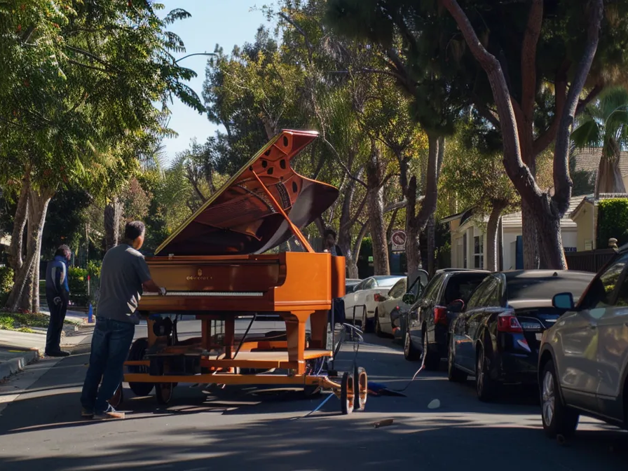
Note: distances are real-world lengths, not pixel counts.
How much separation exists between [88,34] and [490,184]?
66.3 ft

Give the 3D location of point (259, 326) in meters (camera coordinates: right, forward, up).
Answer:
(-1.10, 20.96, -1.84)

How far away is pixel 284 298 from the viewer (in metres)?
10.1

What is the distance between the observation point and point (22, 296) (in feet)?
95.5

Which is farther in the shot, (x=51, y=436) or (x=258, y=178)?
(x=258, y=178)

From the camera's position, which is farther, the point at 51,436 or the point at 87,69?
the point at 87,69

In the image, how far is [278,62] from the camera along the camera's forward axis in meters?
37.9

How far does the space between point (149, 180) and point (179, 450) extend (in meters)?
24.3

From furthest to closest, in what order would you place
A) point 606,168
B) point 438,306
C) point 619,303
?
1. point 606,168
2. point 438,306
3. point 619,303

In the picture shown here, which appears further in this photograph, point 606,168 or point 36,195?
point 606,168

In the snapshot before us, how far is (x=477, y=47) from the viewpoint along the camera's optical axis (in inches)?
697

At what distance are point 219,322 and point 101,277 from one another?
19.0ft

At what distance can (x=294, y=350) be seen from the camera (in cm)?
1023

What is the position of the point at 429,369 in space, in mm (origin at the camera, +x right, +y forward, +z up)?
(1706, 15530, -1972)

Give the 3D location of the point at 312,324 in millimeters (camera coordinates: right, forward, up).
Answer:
(-15, 11653, -997)

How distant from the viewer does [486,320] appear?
11.8 meters

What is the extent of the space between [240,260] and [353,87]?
841 inches

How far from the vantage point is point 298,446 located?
846 cm

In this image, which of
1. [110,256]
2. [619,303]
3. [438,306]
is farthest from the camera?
[438,306]

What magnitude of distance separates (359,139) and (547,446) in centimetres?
2456

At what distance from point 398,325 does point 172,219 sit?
5409 cm

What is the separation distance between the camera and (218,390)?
41.0ft

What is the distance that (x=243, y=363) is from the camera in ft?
33.8
